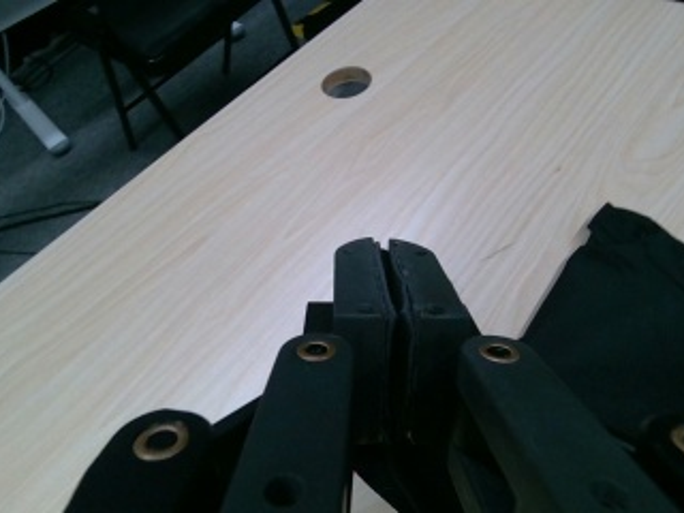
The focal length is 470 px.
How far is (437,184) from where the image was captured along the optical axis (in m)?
0.363

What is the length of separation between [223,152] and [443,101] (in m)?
0.205

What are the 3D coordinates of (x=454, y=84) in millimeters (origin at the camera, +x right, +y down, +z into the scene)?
(103, -158, 426)

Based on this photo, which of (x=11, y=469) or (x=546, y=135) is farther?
(x=546, y=135)

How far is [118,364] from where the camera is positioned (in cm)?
32.1

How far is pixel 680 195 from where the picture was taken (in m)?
0.321

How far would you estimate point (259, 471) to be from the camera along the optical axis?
5.1 centimetres

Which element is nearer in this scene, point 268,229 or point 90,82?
point 268,229

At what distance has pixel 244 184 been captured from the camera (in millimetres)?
398

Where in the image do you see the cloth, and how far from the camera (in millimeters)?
[678, 343], 262 millimeters

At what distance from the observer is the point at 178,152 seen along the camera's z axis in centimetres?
43.8

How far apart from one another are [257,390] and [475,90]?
31.5 cm

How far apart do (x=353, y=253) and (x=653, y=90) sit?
1.289 ft

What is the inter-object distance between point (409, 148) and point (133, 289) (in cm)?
24.8

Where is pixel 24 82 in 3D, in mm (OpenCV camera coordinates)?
(-1182, -649, 1713)

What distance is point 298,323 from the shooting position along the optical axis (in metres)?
0.314

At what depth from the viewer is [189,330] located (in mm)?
326

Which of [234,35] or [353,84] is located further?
[234,35]
